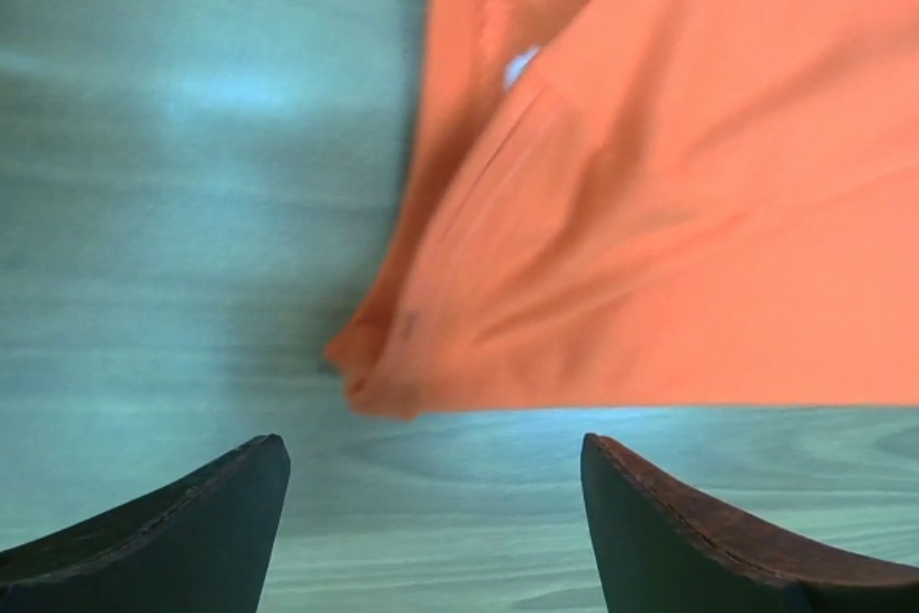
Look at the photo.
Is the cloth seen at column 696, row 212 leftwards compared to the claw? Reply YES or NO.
NO

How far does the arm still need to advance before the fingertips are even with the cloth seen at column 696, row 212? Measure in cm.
About 8.7 cm

